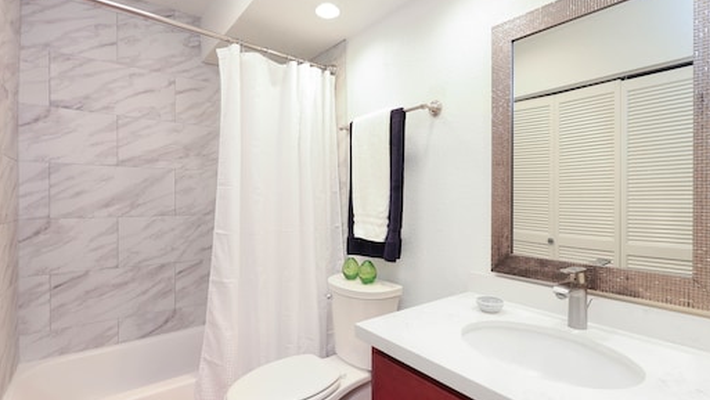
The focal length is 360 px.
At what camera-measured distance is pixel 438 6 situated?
1487 millimetres

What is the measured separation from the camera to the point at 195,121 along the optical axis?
2457 mm

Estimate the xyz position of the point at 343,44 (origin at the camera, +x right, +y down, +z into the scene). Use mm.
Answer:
(-60, -909, 2057)

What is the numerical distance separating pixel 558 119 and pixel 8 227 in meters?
2.39

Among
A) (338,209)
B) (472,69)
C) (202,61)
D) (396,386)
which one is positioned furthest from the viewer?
(202,61)

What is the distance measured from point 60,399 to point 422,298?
1963mm

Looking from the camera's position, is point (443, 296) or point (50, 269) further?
point (50, 269)

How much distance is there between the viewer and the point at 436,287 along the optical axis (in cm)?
153

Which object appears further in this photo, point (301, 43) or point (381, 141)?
point (301, 43)

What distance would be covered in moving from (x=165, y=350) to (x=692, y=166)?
2707 millimetres

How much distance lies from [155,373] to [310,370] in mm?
1361

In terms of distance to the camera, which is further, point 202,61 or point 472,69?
point 202,61

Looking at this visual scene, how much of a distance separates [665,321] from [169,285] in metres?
2.50

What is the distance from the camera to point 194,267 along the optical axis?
250cm

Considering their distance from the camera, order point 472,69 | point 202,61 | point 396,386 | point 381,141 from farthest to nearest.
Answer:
point 202,61 → point 381,141 → point 472,69 → point 396,386

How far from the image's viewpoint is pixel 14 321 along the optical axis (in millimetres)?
1896

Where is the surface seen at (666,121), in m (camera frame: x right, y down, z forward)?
(0.80, -0.20, 0.87)

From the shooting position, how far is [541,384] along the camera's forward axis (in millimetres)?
712

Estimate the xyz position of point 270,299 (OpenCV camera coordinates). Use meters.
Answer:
(-0.41, 0.49, 1.82)

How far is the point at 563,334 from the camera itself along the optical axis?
99 cm

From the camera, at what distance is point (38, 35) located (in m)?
1.98

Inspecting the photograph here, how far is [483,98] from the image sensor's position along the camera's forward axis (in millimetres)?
1319

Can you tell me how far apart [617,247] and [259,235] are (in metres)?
1.44
